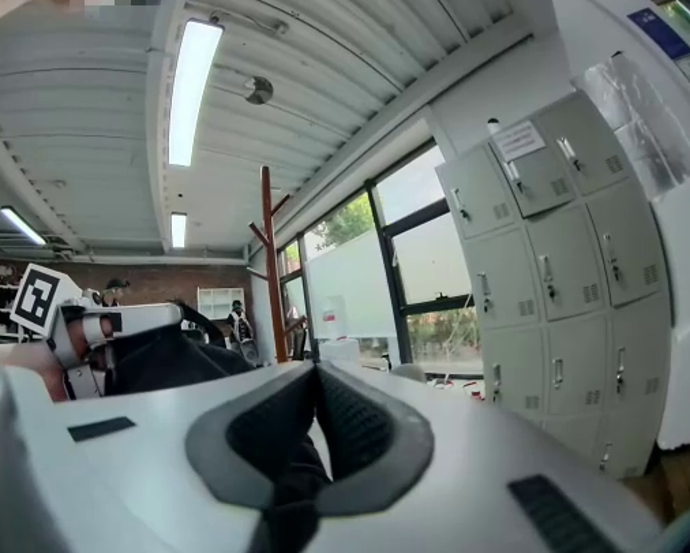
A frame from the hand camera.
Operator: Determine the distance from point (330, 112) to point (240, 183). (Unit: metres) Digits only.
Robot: 1.46
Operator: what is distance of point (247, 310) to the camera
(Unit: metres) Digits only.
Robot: 4.23
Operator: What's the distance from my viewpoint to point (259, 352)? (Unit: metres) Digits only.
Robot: 4.27
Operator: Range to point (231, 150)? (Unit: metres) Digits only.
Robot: 1.73
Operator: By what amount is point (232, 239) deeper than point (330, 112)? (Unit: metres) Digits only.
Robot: 2.24
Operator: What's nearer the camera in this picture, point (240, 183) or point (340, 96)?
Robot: point (340, 96)
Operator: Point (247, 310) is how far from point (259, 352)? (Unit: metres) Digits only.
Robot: 1.00
